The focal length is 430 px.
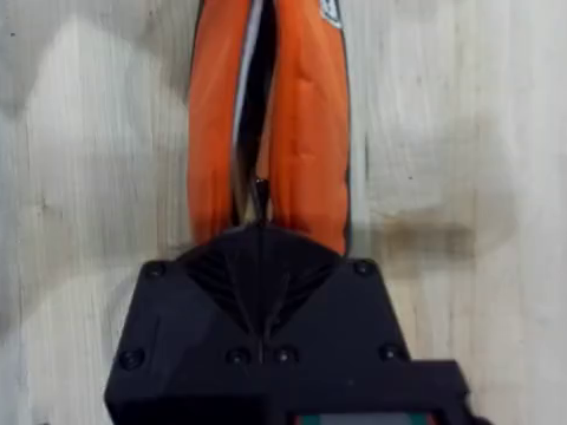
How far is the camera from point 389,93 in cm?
27.5

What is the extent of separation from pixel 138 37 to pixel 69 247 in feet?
0.472

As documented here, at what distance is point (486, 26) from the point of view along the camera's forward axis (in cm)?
27.5

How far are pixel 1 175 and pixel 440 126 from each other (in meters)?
0.284

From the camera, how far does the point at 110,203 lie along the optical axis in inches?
10.79

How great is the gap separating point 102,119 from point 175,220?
0.081 meters

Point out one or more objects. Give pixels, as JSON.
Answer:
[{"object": "bag", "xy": [269, 118]}]

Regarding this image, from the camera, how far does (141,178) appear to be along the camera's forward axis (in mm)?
274

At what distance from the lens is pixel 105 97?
272 mm

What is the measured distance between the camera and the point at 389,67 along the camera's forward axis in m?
0.274

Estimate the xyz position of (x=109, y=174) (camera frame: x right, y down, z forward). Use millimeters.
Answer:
(-113, -25, 273)

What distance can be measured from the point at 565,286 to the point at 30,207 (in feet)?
1.127

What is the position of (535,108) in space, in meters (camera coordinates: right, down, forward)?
(0.155, -0.065, 0.276)

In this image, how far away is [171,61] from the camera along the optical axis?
272 millimetres

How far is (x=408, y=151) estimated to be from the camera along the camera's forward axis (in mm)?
276
